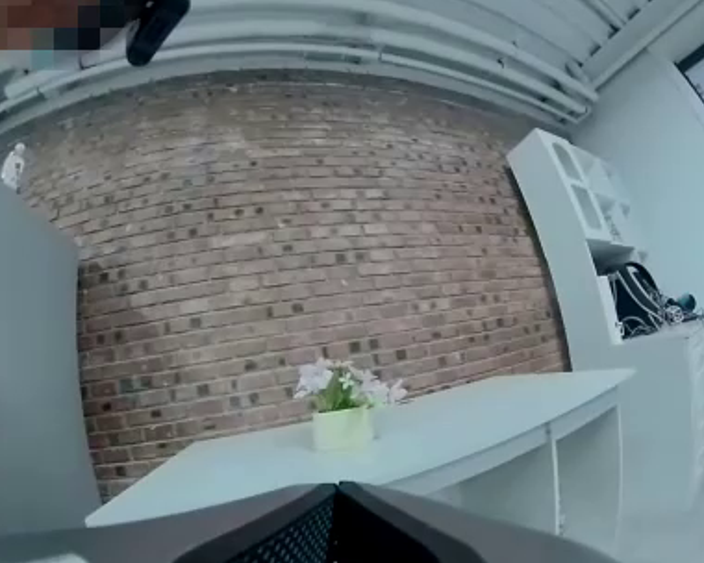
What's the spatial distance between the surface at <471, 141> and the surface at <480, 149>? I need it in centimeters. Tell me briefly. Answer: The distance from the surface at <471, 141> to the surface at <480, 149> is 7 cm.
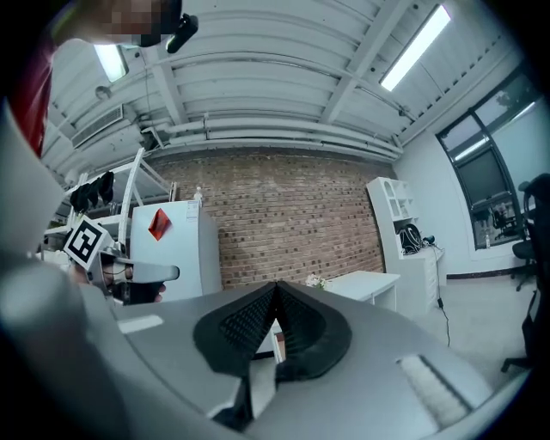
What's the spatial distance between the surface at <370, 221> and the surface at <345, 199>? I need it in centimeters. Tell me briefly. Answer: The distance from the surface at <370, 221> to the surface at <345, 199> is 50 cm.
